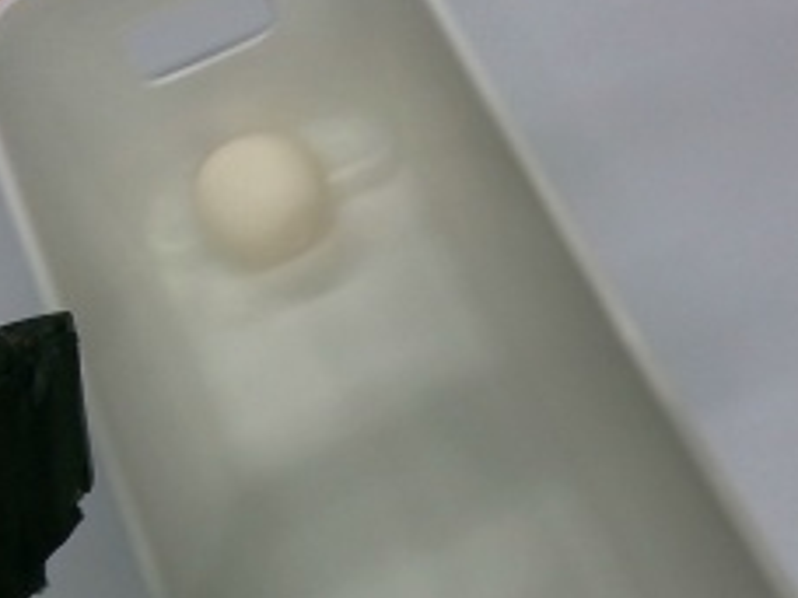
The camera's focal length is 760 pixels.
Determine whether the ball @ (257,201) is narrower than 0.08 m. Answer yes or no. yes
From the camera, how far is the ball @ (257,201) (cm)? 24.3 cm
